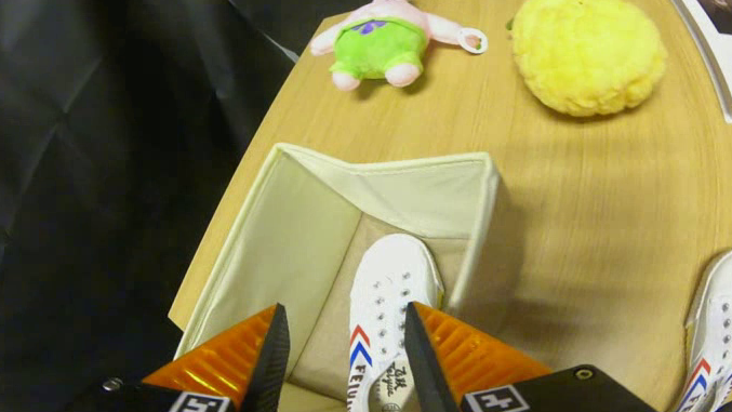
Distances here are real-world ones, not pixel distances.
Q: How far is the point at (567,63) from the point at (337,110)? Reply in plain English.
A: I'd say 15.6 inches.
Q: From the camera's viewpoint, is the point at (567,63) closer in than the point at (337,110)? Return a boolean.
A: True
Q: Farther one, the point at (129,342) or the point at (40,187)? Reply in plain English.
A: The more distant is the point at (129,342).
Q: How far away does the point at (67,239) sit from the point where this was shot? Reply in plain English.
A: Somewhere near 26.2 inches.
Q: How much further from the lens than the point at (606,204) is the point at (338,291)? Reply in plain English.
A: That's about 4.4 inches.
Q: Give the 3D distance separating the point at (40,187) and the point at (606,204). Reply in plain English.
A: roughly 41.8 inches
